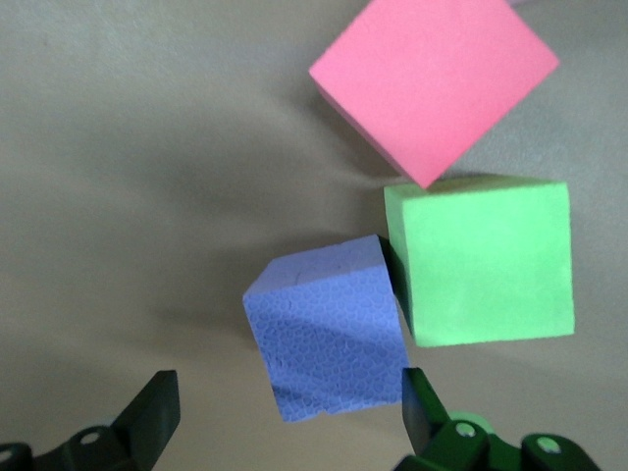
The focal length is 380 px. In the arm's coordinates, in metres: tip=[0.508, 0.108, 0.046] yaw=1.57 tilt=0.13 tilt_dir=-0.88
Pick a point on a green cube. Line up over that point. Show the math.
Green cube: at (481, 244)
Going straight down, the gripper lands at: (291, 375)
Error right in the image ≈ 0.072 m
Error up in the image ≈ 0.061 m
Image right, in the arm's axes = (cos(yaw), sin(yaw)) = (cos(1.57), sin(1.57)) = (0.001, 1.000)
Image up, in the arm's axes = (-sin(yaw), cos(yaw)) = (-1.000, 0.001)
Move = error right * image right + error up * image up = 0.072 * (0.001, 1.000) + 0.061 * (-1.000, 0.001) = (-0.061, 0.072) m
Target = tip + move = (0.508, 0.108) + (-0.061, 0.072) = (0.447, 0.180) m
Length of the move = sqrt((-0.061)^2 + 0.072^2) = 0.094 m
Already lined up (within 0.02 m)? 0.094 >= 0.02, so no
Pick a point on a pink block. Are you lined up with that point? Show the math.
Pink block: at (422, 74)
Going straight down, the gripper lands at: (291, 375)
Error right in the image ≈ 0.049 m
Error up in the image ≈ 0.118 m
Image right, in the arm's axes = (cos(yaw), sin(yaw)) = (cos(1.57), sin(1.57)) = (0.001, 1.000)
Image up, in the arm's axes = (-sin(yaw), cos(yaw)) = (-1.000, 0.001)
Move = error right * image right + error up * image up = 0.049 * (0.001, 1.000) + 0.118 * (-1.000, 0.001) = (-0.118, 0.049) m
Target = tip + move = (0.508, 0.108) + (-0.118, 0.049) = (0.390, 0.157) m
Length of the move = sqrt((-0.118)^2 + 0.049^2) = 0.128 m
Lined up (within 0.02 m)? 0.128 >= 0.02, so no
